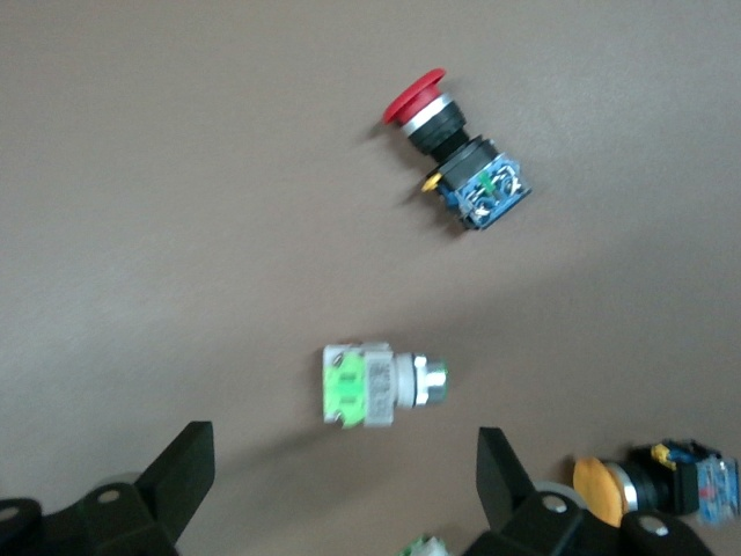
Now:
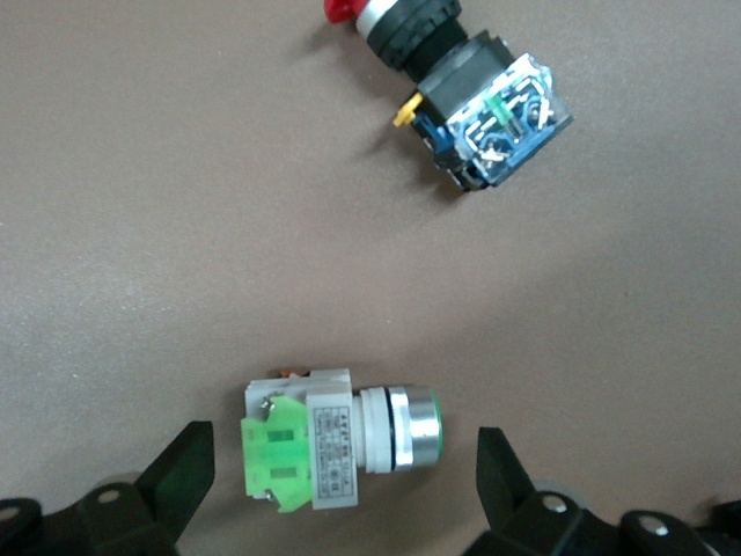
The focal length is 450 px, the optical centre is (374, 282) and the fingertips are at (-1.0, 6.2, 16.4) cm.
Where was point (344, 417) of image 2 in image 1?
[387, 366]
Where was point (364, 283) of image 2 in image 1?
[398, 286]
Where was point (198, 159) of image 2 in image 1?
[294, 203]
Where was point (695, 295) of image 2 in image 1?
[619, 302]
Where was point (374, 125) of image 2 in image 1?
[408, 186]
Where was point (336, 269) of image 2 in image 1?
[381, 276]
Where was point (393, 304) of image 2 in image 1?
[417, 300]
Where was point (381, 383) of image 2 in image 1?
[409, 350]
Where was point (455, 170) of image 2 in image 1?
[459, 217]
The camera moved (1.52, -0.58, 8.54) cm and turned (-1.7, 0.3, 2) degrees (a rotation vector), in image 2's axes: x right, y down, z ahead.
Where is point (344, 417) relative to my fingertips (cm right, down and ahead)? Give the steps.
Match in image 1: (387, 366)
Lens distortion: small
Without the rotation = (387, 366) rotated by (1.7, -0.3, -2) degrees = (387, 352)
Parallax in y = 352 - 417 = -65 px
Pixels from centre = 352 - 282 = 70 px
Depth = (focal length * move down - pixels from centre * move ahead) / parallax = (450 * (-0.58) - 70 * 8.54) / (-65) = (-261 - 597.8) / (-65) = -858.8 / (-65) = 13.2 cm
Right of the camera = (x - centre x) * depth / focal length = (344 - 374) * 13.2 / 450 = -0.9 cm
Down from the camera = (y - centre y) * depth / focal length = (417 - 282) * 13.2 / 450 = 4.0 cm
Offset = (right, down, depth) - fingertips = (-0.9, 4.0, 13.2) - (-1.0, 6.2, 16.4) = (0.1, -2.2, -3.2) cm
Is that point where the fingertips would close? no
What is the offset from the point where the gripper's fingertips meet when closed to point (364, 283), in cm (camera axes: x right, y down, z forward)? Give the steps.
Match in image 1: (398, 286)
Lens distortion: small
Without the rotation = (398, 286) rotated by (1.7, -0.3, -2) degrees = (396, 272)
Parallax in x = 396 - 364 = 32 px
Pixels from centre = 396 - 374 = 22 px
Depth = (focal length * move right - pixels from centre * move ahead) / parallax = (450 * 1.52 - 22 * 8.54) / 32 = (684 - 187.88) / 32 = 496.12 / 32 = 15.5 cm
Right of the camera = (x - centre x) * depth / focal length = (364 - 374) * 15.5 / 450 = -0.3 cm
Down from the camera = (y - centre y) * depth / focal length = (283 - 282) * 15.5 / 450 = 0.0 cm
Offset = (right, down, depth) - fingertips = (-0.3, 0.0, 15.5) - (-1.0, 6.2, 16.4) = (0.7, -6.2, -0.9) cm
Is that point where the fingertips would close? no
